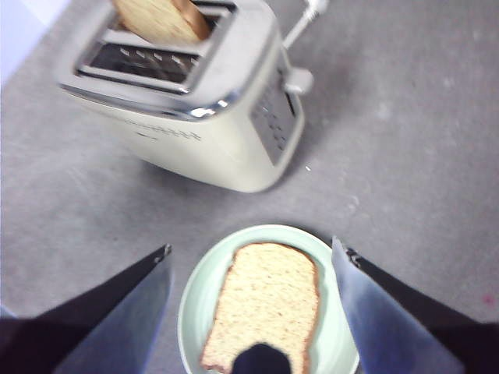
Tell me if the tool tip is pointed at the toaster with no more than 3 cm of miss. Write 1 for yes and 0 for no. 0
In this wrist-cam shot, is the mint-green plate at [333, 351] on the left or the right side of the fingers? Right
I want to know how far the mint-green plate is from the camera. Approx. 36.2 cm
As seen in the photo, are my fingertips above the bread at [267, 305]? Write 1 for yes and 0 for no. 1
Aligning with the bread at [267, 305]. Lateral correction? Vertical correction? 1.4 cm to the right, 18.8 cm down
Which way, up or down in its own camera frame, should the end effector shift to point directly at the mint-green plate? Down
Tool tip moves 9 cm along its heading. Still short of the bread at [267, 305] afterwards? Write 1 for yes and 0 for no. 1
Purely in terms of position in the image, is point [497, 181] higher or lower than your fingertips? Higher
